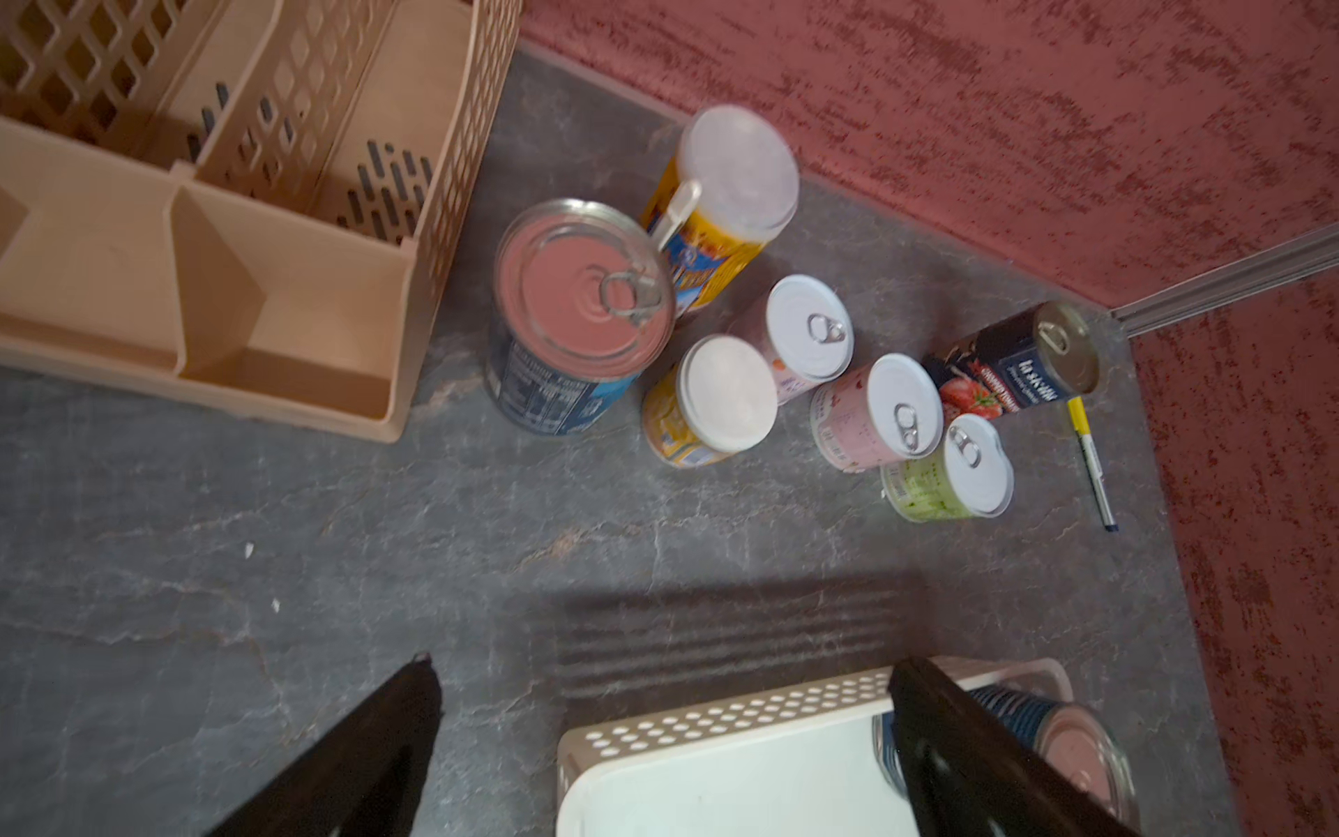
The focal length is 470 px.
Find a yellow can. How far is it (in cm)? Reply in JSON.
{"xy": [732, 155], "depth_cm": 22.7}
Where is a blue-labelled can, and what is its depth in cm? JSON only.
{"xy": [583, 298], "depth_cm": 21.9}
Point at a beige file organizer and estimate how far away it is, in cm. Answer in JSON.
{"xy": [230, 231], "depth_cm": 20.1}
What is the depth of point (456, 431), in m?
0.284
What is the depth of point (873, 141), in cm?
46.5
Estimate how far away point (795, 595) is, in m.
0.345
